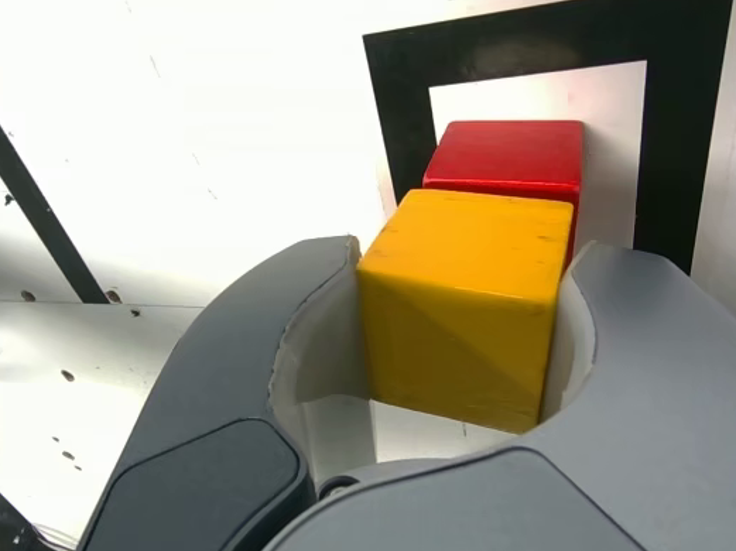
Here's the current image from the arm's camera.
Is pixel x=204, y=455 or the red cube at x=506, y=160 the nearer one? pixel x=204, y=455
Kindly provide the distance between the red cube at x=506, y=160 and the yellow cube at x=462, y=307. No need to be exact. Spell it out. six centimetres
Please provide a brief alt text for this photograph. Gripper with yellow and red blocks
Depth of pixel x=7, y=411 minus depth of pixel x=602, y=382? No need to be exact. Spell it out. thirty-four centimetres
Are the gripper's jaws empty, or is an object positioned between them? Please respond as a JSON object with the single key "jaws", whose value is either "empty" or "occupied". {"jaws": "occupied"}
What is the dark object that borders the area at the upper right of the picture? A black square outline
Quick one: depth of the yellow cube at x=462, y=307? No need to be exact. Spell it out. ten centimetres
